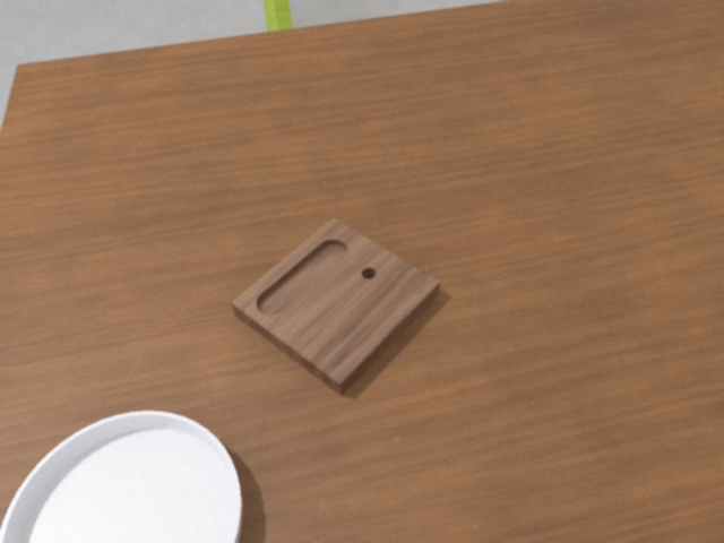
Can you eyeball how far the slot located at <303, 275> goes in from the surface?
0.4 cm
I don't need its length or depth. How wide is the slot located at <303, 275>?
1.6 cm
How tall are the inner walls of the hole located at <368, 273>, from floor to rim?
0.7 cm
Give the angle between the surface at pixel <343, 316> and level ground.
0°
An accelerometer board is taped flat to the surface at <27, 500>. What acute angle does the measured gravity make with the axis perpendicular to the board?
82°
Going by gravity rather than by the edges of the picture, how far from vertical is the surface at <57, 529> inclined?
90°
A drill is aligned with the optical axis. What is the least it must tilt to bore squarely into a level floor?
40°
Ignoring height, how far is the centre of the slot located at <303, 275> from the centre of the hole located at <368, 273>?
3.3 cm
